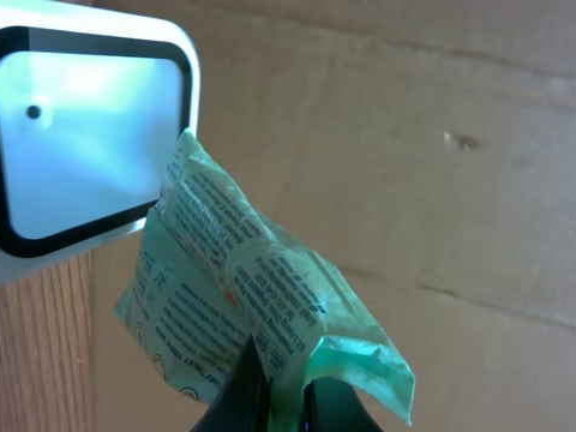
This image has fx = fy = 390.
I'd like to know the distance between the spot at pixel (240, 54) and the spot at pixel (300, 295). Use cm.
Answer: ~19.5 cm
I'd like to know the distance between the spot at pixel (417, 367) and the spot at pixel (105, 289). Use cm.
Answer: ~24.3 cm
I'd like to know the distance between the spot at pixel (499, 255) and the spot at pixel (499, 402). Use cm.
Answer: ~11.5 cm
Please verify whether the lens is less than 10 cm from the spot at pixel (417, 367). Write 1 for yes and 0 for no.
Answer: 0
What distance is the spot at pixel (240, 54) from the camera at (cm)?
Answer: ~23.6 cm
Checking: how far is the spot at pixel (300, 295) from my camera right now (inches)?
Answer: ~3.2 in
